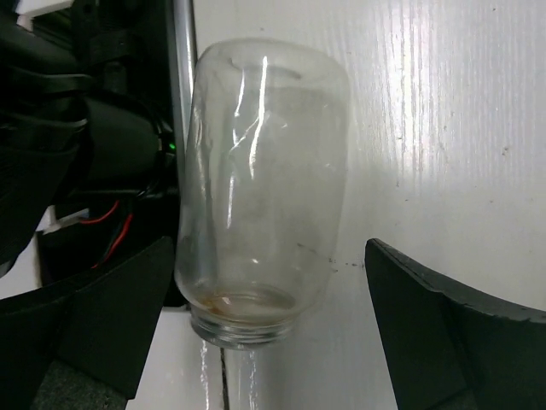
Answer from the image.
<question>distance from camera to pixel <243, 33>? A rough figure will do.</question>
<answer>The camera is 19 cm from pixel <243, 33>.</answer>
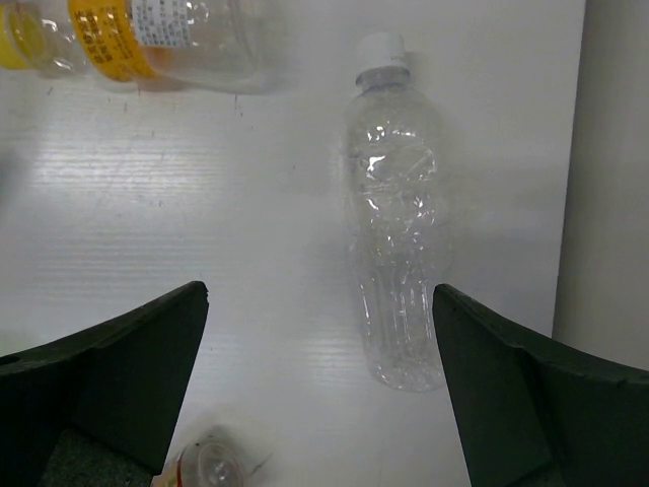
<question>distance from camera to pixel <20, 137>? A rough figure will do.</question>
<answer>The camera is 25 cm from pixel <20, 137>.</answer>
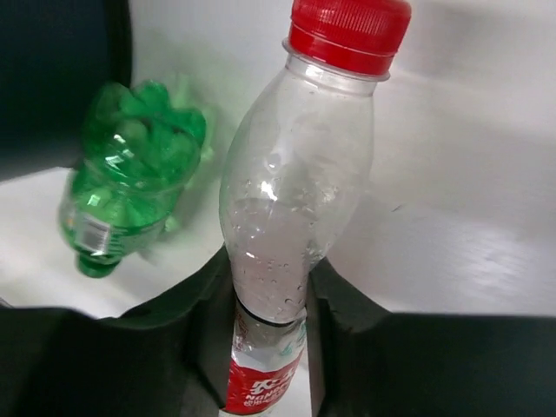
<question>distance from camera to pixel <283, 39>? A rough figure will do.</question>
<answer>The camera is 16 cm from pixel <283, 39>.</answer>
